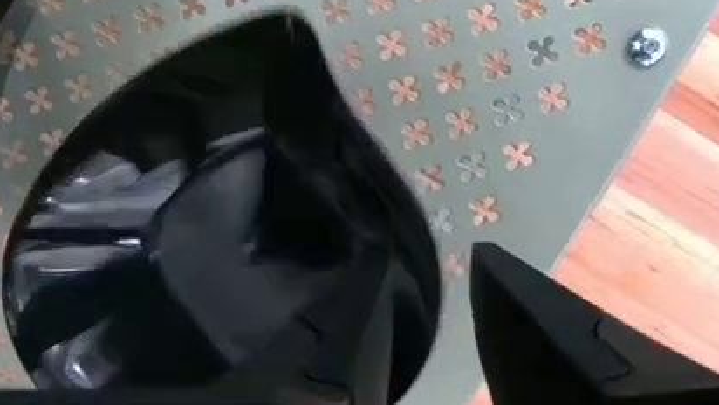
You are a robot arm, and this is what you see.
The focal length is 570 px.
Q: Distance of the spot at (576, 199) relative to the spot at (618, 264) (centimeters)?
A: 17.6
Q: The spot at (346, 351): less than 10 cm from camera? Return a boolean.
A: True
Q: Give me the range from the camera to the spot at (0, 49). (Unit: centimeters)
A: 14.4
